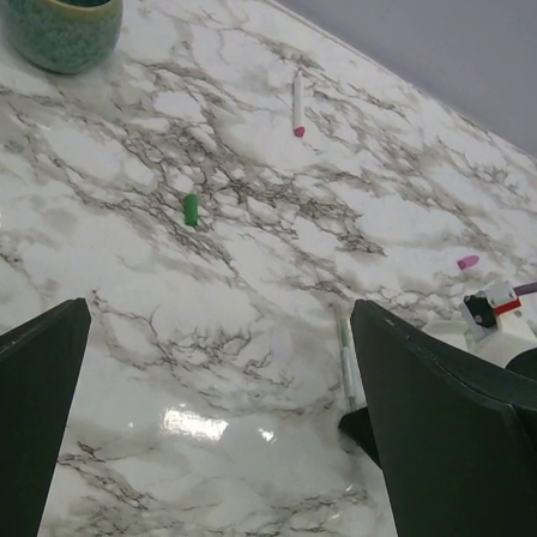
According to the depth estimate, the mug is 38.9 cm from the camera.
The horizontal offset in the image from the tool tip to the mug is 14.2 cm to the left.
